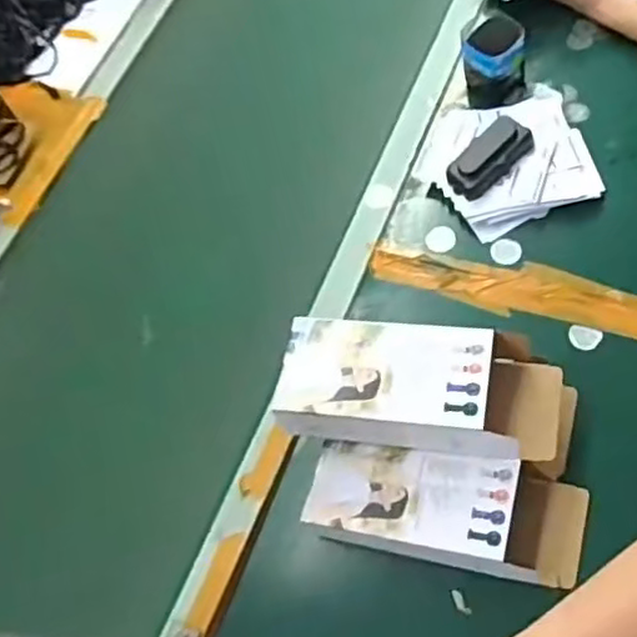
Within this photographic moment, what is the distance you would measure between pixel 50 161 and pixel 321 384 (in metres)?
0.572

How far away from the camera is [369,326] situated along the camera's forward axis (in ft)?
2.268

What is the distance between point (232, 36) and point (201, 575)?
0.755 metres

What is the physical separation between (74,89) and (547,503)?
0.848 metres

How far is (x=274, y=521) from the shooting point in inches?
29.90

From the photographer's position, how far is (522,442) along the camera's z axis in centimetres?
66.4

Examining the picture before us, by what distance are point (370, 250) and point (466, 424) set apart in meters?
0.288

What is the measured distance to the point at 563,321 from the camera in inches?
30.06

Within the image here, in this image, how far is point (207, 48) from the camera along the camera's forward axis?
1130 millimetres

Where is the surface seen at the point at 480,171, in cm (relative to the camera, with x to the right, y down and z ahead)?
(18.9, -16.6, 82.5)

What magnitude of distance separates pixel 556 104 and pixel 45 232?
643 millimetres

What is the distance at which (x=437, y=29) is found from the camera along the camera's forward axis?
3.332 ft

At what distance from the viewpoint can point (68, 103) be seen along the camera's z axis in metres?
1.100

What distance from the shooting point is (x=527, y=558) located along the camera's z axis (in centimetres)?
65.8

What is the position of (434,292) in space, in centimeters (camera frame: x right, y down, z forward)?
(13.6, -2.8, 82.1)

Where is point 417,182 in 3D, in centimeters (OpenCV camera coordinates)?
(12.6, -16.1, 88.2)

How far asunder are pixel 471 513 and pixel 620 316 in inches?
10.73

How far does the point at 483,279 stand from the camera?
806 millimetres
